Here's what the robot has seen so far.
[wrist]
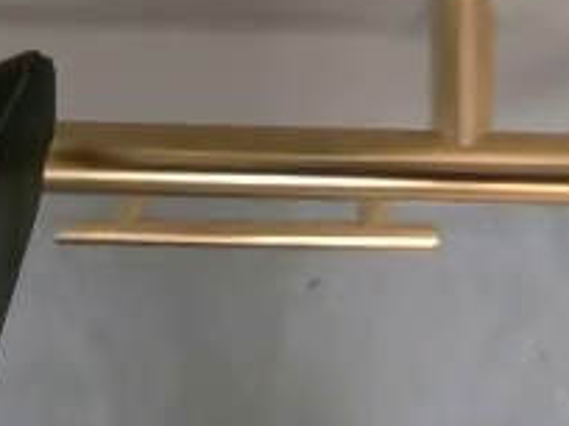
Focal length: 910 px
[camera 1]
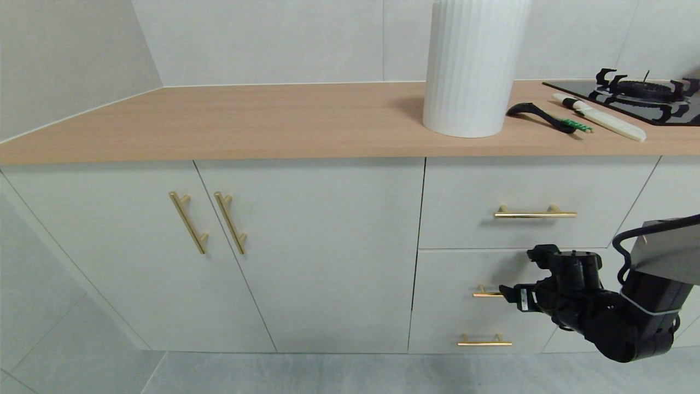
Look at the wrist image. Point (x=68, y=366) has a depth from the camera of 53.0 centimetres.
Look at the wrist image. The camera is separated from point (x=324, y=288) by 52.2 centimetres.
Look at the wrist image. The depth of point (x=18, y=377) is 53.1 centimetres.
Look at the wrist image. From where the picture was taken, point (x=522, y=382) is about 51.2 centimetres away.
